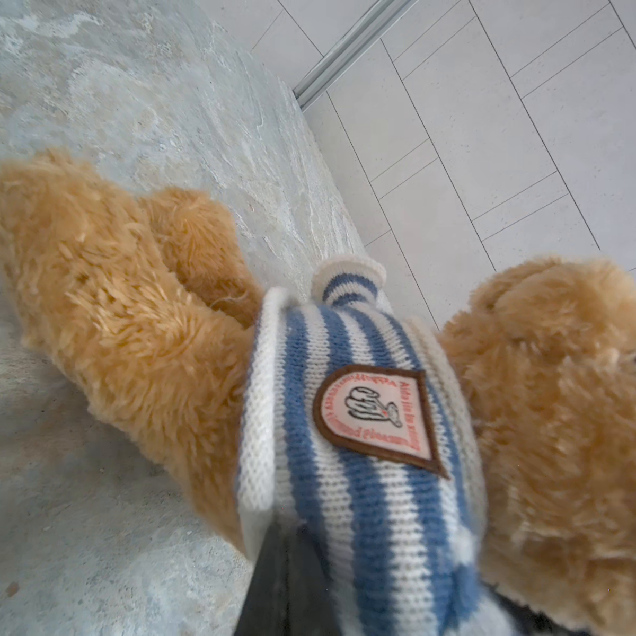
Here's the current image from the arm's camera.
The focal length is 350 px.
Estimate the sideways and vertical offset of the striped knit at (x=393, y=520) from the gripper's line of sight.
2.4 centimeters right, then 2.0 centimeters up
